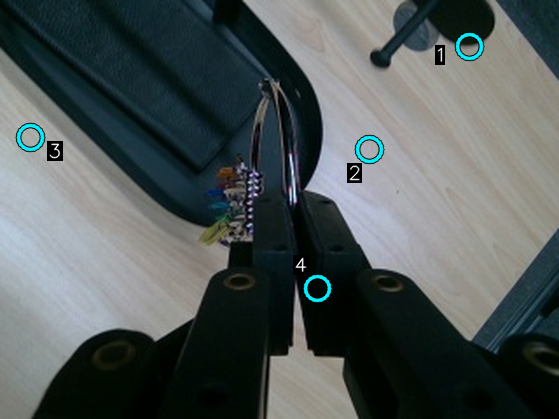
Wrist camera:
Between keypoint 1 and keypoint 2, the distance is 15.0 cm.
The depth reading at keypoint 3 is 27.5 cm.
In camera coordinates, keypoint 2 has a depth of 34.9 cm.
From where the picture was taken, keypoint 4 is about 8.0 cm away.
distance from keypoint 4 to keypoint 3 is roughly 28.5 cm
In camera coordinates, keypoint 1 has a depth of 37.9 cm.
